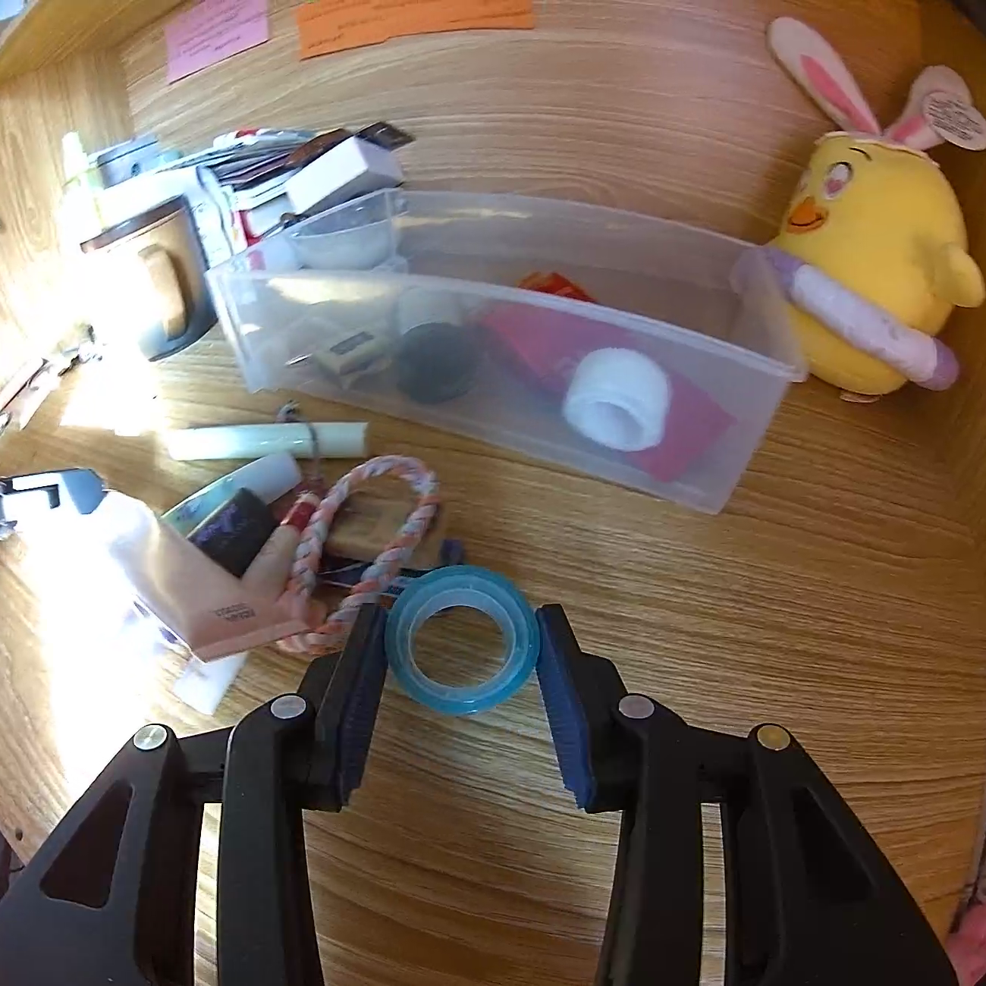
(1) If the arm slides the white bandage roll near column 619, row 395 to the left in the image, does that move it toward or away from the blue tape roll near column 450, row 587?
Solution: toward
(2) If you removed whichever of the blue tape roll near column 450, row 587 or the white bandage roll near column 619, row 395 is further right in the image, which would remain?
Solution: the blue tape roll
